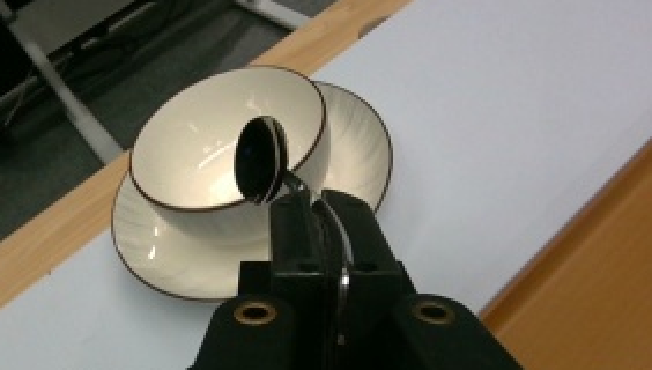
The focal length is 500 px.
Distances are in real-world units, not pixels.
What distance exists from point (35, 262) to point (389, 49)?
13.00 inches

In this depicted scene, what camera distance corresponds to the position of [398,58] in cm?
41.0

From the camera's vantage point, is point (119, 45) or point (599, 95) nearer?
point (599, 95)

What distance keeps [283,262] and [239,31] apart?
1888mm

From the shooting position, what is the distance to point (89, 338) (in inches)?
11.38

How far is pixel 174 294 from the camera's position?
0.259 metres

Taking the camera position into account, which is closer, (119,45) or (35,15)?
(35,15)

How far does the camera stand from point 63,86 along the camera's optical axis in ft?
5.134

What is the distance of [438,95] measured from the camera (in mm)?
371

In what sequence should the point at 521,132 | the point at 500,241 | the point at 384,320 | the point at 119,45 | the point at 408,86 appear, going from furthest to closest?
the point at 119,45
the point at 408,86
the point at 521,132
the point at 500,241
the point at 384,320

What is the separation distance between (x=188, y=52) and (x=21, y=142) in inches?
26.76

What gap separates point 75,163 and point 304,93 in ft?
4.823

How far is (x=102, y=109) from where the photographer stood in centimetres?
170.9

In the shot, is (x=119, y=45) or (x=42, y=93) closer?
(x=42, y=93)

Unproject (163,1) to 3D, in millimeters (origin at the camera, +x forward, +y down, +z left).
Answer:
(2179, -805, 715)

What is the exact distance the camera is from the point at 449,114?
13.96 inches

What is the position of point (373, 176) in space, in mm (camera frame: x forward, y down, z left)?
(303, -4, -27)

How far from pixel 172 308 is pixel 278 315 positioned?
0.242 m

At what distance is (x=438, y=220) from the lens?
297 mm

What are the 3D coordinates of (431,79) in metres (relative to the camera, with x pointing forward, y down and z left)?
(0.384, -0.076, -0.076)

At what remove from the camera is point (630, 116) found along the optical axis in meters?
0.320

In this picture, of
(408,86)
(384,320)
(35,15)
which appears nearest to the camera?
(384,320)

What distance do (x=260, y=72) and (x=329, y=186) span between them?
0.084 m
